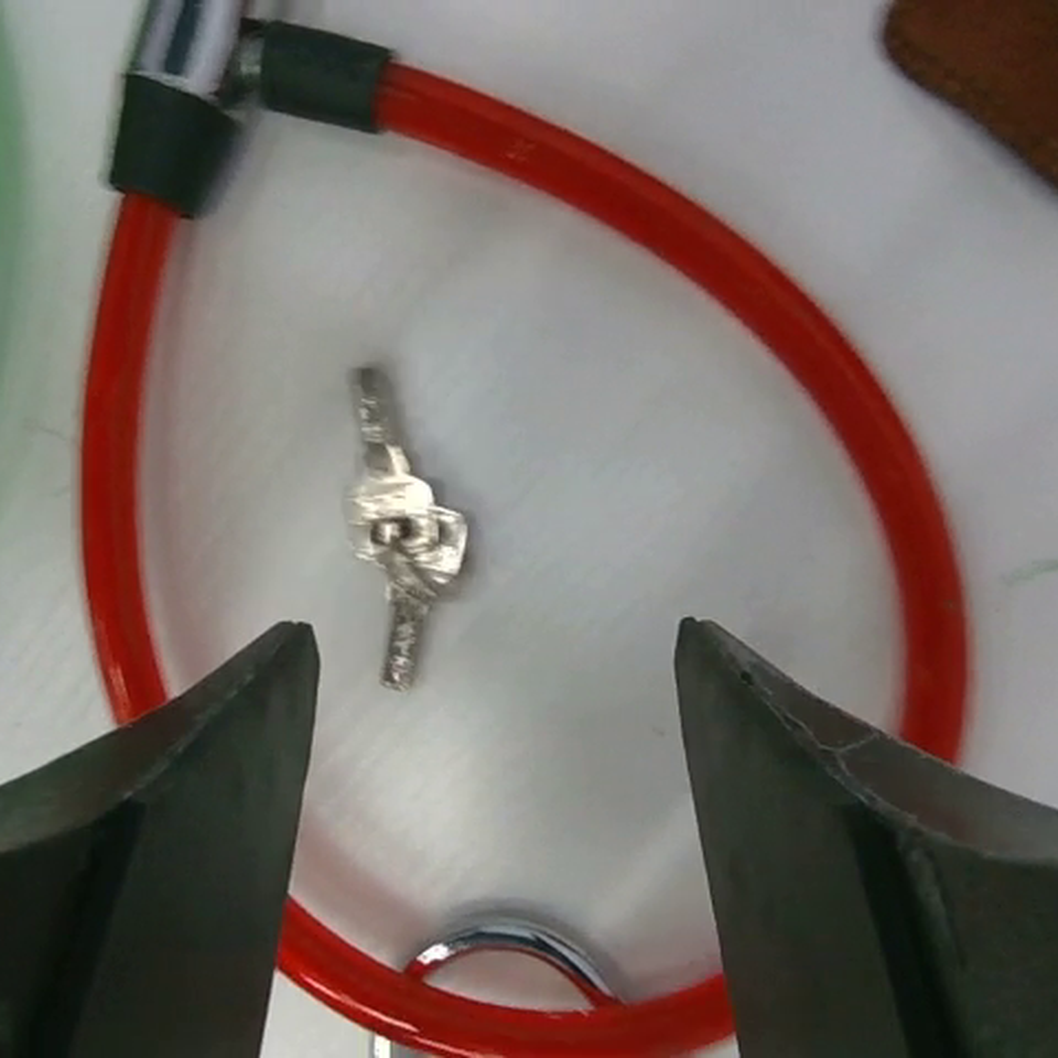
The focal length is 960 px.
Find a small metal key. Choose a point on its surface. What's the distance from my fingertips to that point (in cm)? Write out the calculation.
Where the fingertips would meet: pixel (496, 639), depth ≈ 15.0 cm
Small metal key: pixel (404, 530), depth ≈ 20.3 cm
Ahead = object depth - fingertip depth = 20.3 - 15.0 = 5.3 cm
Right of the fingertips ≈ -2.0 cm
Down from the fingertips ≈ -1.7 cm
Straight-line distance = √(ahead² + right² + down²) = √(5.3² + (-2.0)² + (-1.7)²) = 5.9 cm
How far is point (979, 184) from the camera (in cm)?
19.1
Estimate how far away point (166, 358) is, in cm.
21.0
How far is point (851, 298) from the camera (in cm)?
19.5
